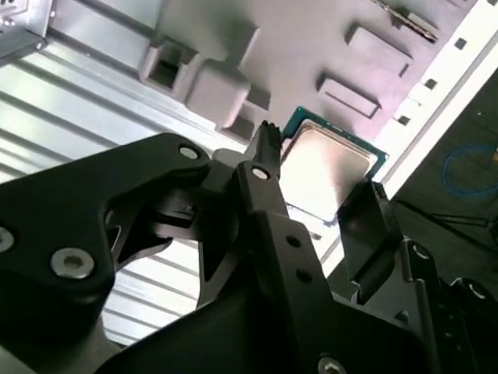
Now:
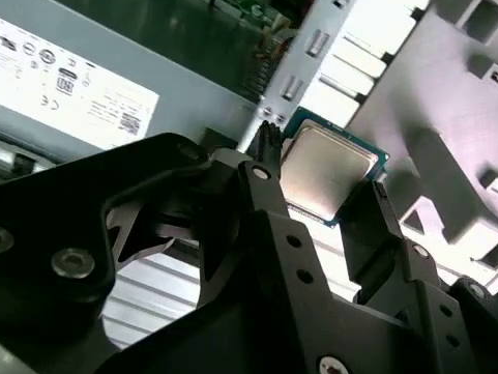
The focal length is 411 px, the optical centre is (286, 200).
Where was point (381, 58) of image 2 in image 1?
out of view
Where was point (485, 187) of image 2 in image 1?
[319, 92]
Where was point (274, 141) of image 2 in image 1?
on the gripper
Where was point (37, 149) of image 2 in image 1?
out of view
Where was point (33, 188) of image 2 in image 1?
on the gripper
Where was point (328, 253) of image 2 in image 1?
hidden
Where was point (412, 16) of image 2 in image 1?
out of view
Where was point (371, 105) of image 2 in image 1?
out of view
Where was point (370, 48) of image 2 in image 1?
out of view
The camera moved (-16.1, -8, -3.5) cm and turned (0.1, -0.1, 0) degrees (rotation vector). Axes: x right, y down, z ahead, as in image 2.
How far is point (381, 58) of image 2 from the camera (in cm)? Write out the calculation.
In image 1: out of view, so can't triangulate
Depth ~ 34.3 cm
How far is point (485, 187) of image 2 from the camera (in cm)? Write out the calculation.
In image 1: (319, 92)
Lens distortion: small
With the camera's turn undone = (319, 92) rotated by (-0.1, 0.1, 0) degrees = (320, 93)
Shift in x = 320 - 485 = -165 px
Pixels from centre = 320 - 286 = 34 px
Depth = (focal length * move right - pixels from centre * move ahead) / shift = (411 * (-16.1) - 34 * (-3.5)) / (-165) = (-6617.1 - (-119)) / (-165) = -6498.1 / (-165) = 39.4 cm
